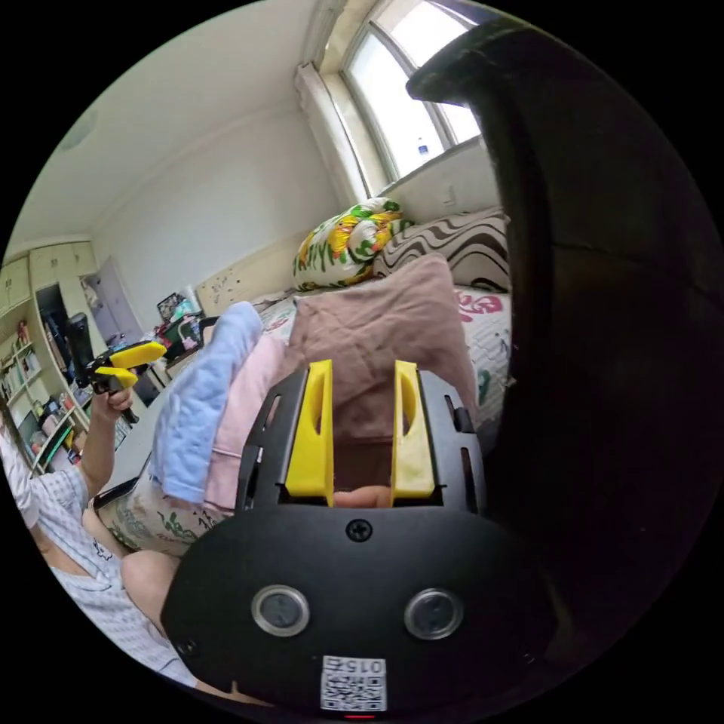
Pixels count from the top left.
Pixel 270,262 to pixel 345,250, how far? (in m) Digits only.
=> 1.70
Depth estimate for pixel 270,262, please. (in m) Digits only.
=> 2.36
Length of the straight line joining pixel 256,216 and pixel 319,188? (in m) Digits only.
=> 0.87
